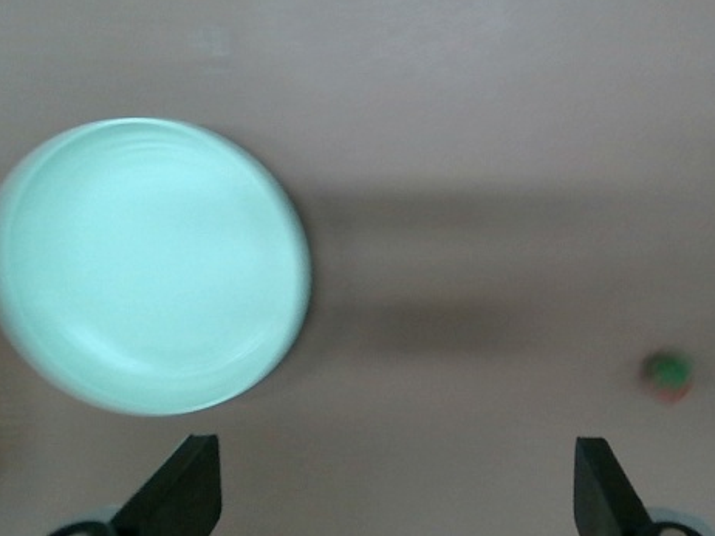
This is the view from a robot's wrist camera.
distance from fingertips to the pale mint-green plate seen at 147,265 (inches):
12
